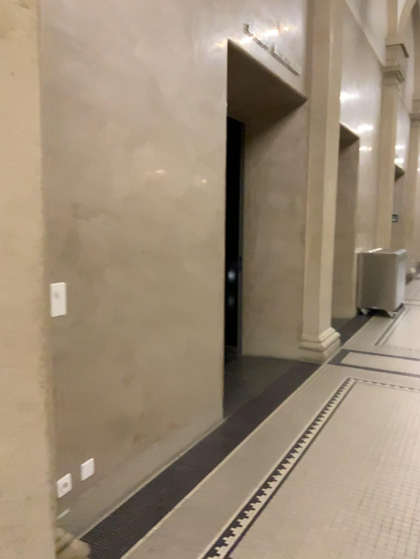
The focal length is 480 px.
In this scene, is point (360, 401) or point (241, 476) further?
point (360, 401)

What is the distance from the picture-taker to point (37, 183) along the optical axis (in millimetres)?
1503

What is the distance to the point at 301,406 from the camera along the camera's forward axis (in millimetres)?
3842

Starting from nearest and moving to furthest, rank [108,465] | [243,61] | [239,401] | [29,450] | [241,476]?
[29,450], [108,465], [241,476], [243,61], [239,401]

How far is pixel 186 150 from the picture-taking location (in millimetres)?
2931

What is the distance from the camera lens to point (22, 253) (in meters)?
1.46

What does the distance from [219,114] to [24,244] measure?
216 centimetres

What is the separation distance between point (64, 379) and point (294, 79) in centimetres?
360

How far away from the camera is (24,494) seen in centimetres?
153

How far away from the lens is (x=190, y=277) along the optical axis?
3080mm

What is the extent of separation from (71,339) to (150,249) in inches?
29.2

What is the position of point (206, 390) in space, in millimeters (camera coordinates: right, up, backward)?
(-28, -796, -3400)

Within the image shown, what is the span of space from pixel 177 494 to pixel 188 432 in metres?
0.61

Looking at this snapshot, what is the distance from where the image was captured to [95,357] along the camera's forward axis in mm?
2320

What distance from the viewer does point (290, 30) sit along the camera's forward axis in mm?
4314

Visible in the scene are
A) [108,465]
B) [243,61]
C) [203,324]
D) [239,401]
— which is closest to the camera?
[108,465]

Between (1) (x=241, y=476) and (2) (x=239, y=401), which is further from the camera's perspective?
(2) (x=239, y=401)

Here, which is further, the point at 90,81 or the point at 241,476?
the point at 241,476

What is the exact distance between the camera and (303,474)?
2.81 metres

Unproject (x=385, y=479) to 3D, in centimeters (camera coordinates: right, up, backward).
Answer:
(103, -117, -279)

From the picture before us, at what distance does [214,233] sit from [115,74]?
52.1 inches

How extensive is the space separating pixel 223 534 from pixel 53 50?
2.29m

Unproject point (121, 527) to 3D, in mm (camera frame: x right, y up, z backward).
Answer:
(-432, -1218, -2334)
